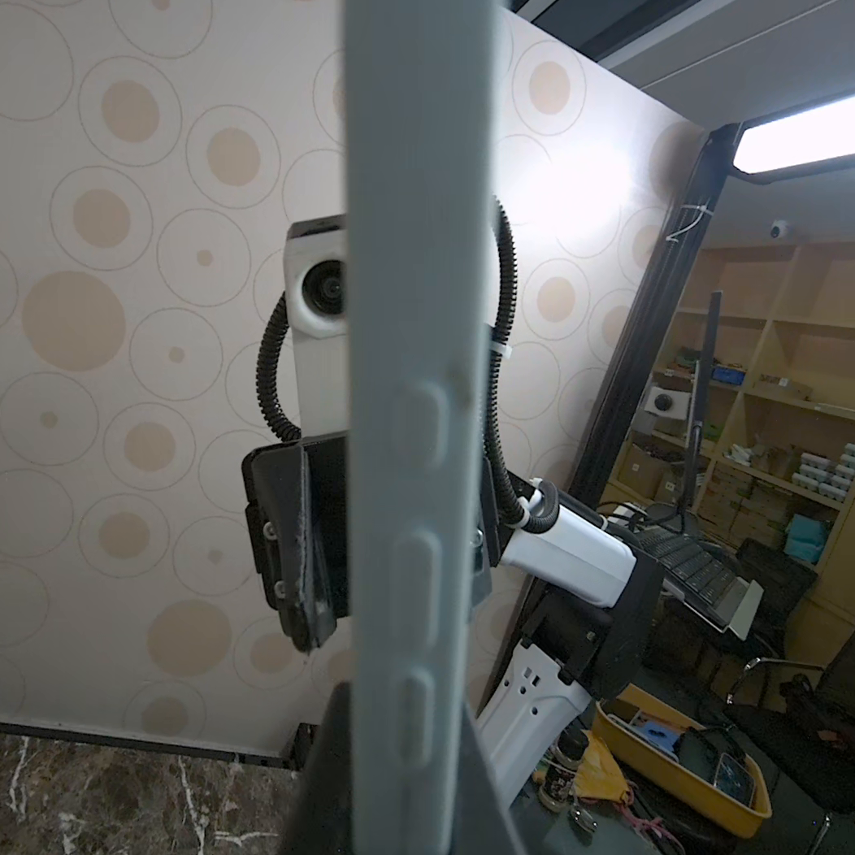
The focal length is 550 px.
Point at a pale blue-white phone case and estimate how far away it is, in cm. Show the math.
Position in the image: (412, 414)
Opposite edges: (349, 394), (483, 397)
Size in the image = √((483 − 349)² + (397 − 394)²) = 134 px
Actual size ≈ 1.2 cm
Depth = focal length × actual size ÷ size in the image = 550 × 1.2 ÷ 134 = 4.9 cm
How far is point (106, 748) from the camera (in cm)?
63.3
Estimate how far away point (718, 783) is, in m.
1.12
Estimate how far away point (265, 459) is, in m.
0.21
